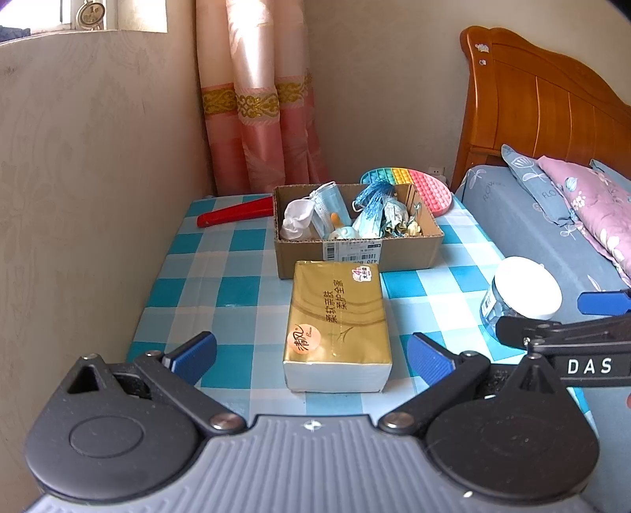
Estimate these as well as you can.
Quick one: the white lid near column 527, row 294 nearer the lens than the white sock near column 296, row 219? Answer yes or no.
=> Yes
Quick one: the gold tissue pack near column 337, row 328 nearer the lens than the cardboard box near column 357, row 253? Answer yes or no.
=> Yes
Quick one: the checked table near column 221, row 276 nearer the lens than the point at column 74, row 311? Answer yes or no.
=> No
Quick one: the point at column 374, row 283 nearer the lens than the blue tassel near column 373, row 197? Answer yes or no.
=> Yes
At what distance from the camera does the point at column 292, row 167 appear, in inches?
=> Somewhere near 28.1 inches.
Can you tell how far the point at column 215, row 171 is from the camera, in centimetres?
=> I'd say 67.7 centimetres.
